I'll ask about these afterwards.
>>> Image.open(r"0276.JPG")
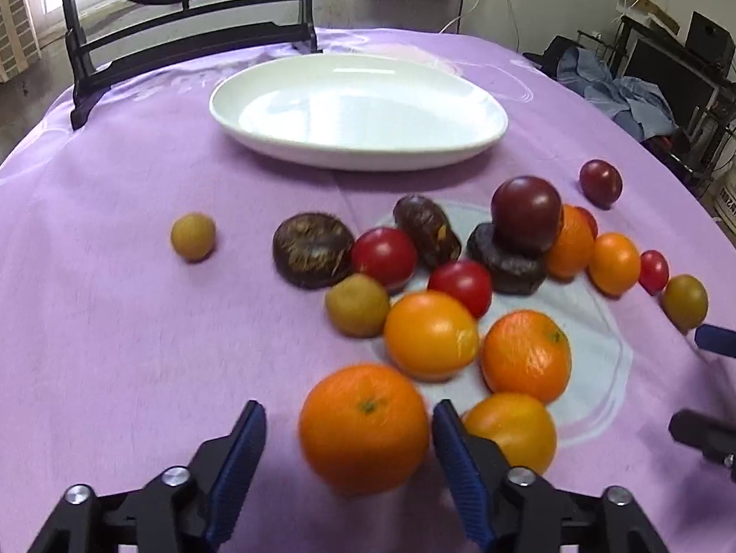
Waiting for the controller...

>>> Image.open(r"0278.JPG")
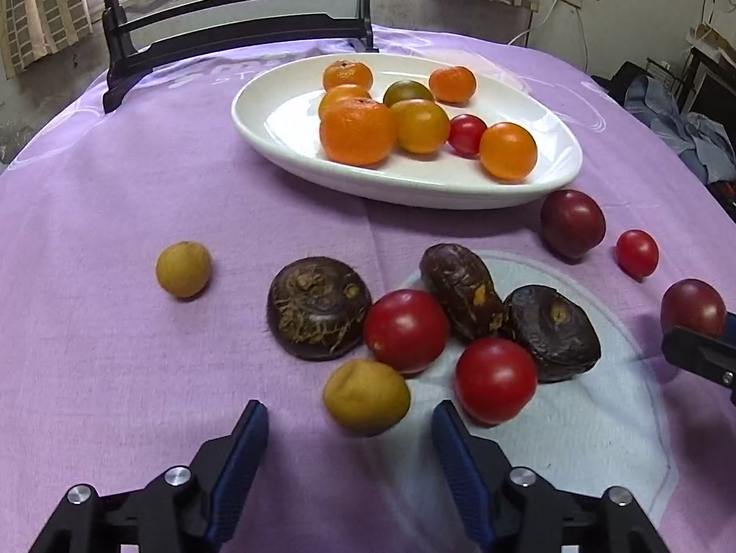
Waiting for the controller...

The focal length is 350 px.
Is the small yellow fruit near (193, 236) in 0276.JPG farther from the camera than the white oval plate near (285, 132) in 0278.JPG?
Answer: No
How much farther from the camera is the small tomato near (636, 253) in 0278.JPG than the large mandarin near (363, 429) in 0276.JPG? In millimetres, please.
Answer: 58
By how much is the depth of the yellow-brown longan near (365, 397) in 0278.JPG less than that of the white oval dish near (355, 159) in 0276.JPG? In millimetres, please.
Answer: 86
